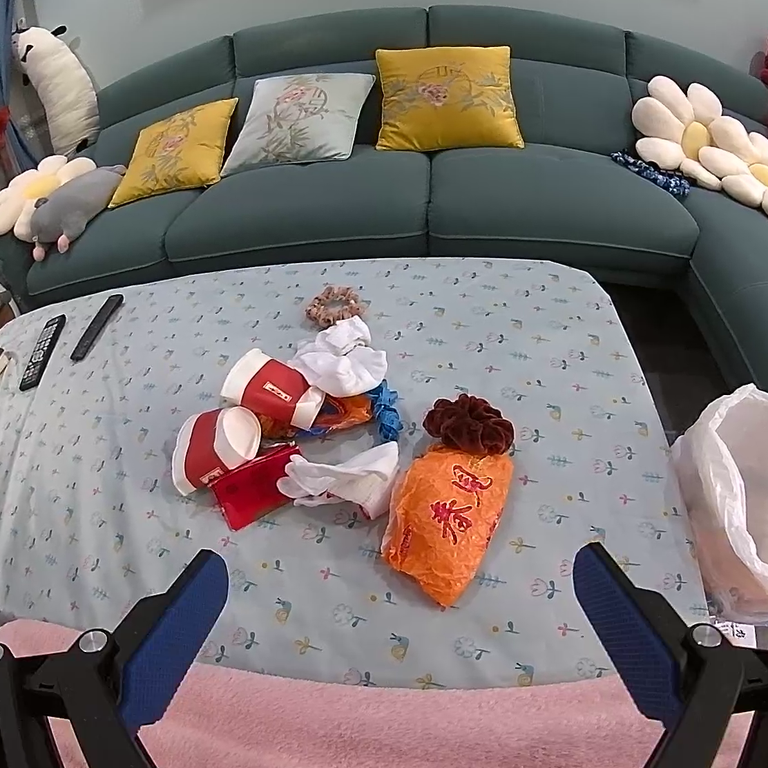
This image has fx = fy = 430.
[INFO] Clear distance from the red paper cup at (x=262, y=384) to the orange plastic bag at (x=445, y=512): 0.10 metres
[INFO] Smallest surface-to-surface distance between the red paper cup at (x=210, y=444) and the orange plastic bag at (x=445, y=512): 0.13 metres
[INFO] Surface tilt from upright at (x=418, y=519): 67°
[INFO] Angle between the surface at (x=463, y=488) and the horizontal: 15°
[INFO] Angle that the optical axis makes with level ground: 47°
